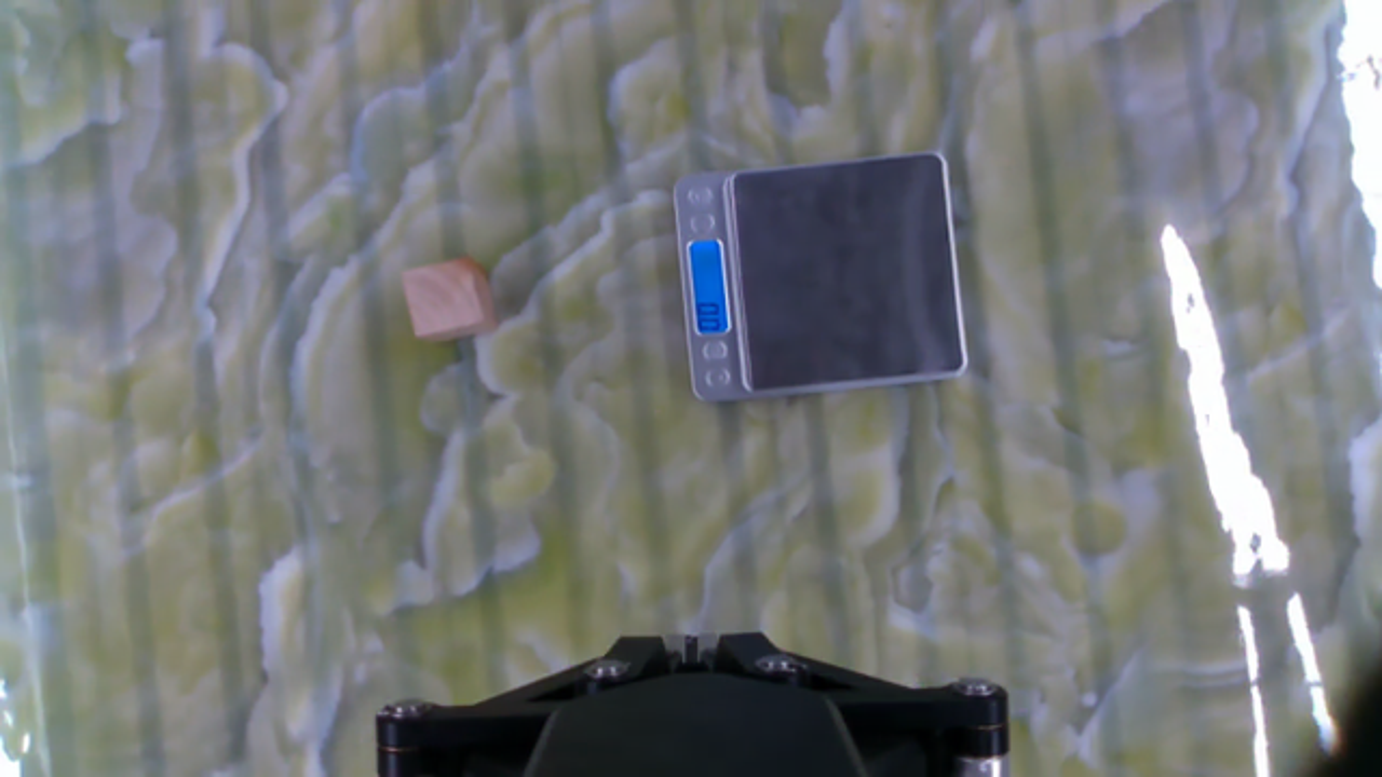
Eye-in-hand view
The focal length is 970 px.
In real life, the one that is shorter in length out of the scale at pixel (x=817, y=240) and the block at pixel (x=443, y=288) is the block.
The translation of the block at pixel (x=443, y=288) that puts it where the scale at pixel (x=817, y=240) is, in camera coordinates, is 6.6 in right, 1.0 in up and 0.7 in forward.
